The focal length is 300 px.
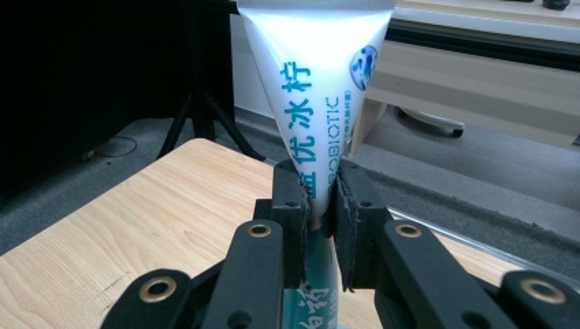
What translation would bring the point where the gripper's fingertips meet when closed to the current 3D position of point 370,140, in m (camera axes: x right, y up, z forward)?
(0.440, 0.145, 1.527)

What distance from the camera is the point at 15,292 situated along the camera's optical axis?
1.068 ft

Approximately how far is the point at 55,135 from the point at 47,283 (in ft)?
3.853

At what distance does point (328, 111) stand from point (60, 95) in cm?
146.9

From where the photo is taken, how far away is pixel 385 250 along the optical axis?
7.0cm

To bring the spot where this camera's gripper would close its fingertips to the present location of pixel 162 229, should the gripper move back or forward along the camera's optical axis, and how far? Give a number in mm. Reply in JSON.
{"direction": "forward", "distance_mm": 287}

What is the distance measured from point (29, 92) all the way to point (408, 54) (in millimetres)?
1453

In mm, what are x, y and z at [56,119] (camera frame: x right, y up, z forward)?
(-957, 187, 1215)

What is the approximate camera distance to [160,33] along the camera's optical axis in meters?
1.425

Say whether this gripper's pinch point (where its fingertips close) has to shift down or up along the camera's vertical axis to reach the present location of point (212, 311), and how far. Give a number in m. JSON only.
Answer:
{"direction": "down", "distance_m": 0.016}

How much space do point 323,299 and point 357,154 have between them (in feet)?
4.847

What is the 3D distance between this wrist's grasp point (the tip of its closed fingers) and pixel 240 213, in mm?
330

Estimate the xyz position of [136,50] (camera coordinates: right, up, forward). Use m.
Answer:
(-0.704, 0.531, 1.361)

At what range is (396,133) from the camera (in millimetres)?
1701

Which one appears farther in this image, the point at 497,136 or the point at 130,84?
the point at 497,136

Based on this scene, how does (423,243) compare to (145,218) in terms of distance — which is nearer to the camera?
(423,243)

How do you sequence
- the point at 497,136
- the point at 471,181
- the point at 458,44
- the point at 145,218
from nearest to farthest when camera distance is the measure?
the point at 145,218, the point at 458,44, the point at 471,181, the point at 497,136

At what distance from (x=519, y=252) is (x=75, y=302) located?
4.437 ft

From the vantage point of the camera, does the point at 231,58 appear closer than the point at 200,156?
No

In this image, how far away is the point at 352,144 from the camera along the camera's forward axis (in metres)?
1.487

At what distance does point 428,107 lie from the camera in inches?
48.85

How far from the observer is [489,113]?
1.135 meters

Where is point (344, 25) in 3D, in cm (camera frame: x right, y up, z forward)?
(1.4, 3.5, 7.4)

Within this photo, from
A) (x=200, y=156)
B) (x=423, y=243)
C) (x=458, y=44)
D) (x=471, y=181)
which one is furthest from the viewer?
(x=471, y=181)

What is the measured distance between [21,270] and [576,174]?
2041mm

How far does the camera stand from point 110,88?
4.405 ft

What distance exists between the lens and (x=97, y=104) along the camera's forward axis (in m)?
1.330
